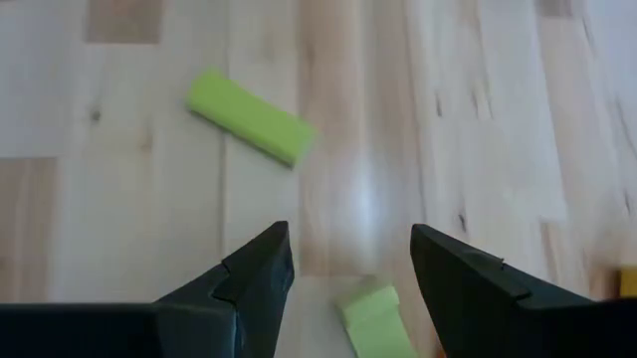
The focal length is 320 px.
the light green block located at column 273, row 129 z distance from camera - 18.7 centimetres
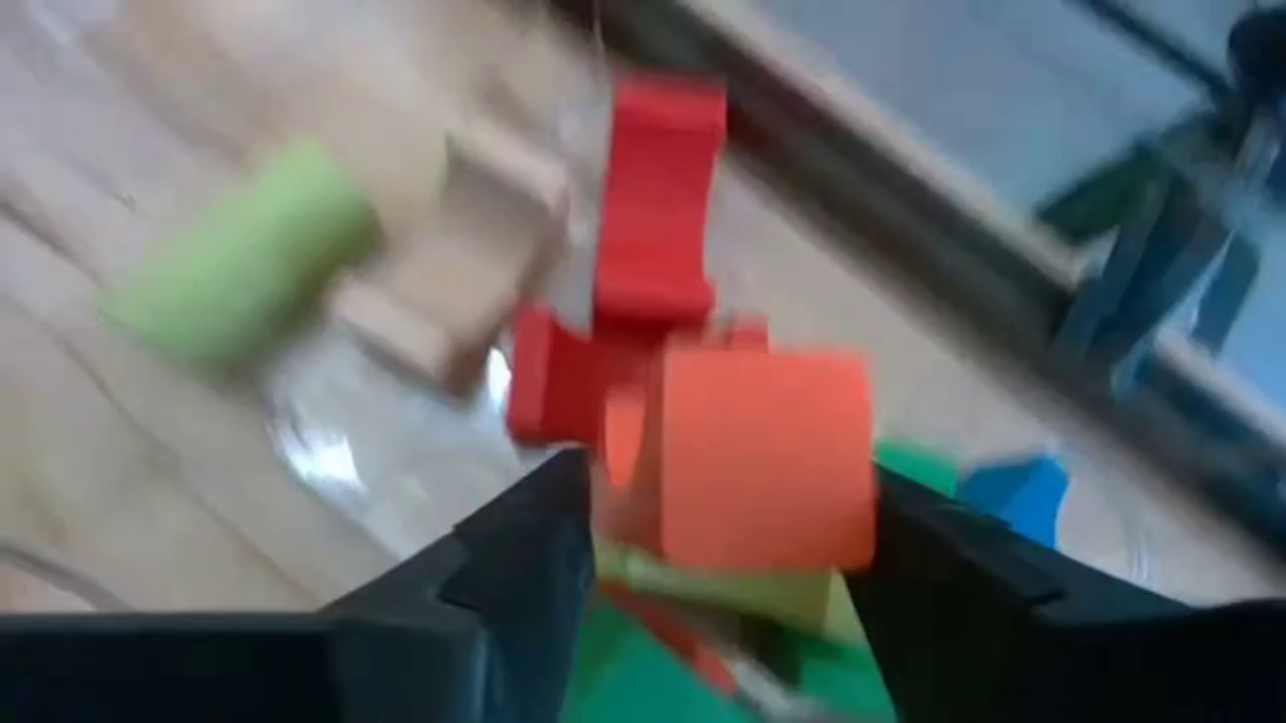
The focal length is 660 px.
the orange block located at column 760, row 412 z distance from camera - 7.9 centimetres
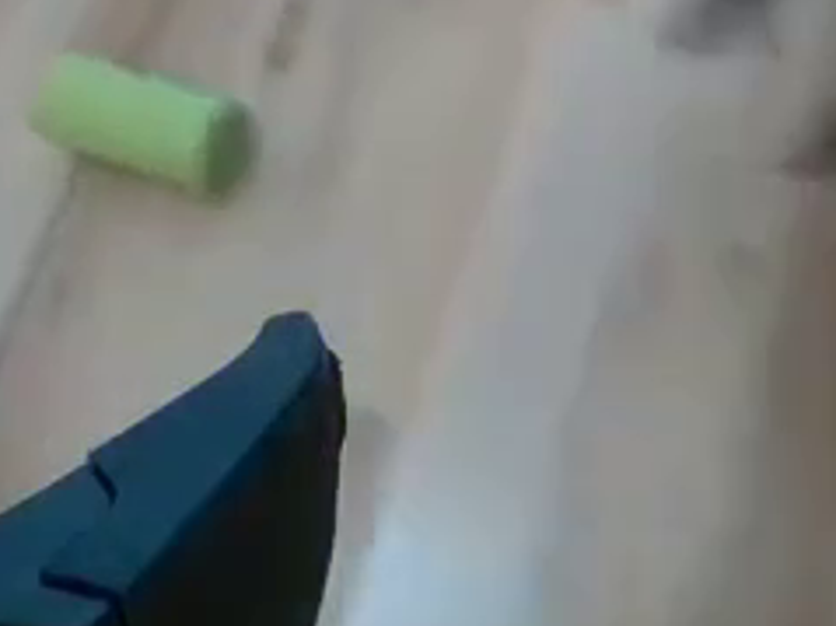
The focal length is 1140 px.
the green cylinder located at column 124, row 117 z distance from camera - 35.3 centimetres
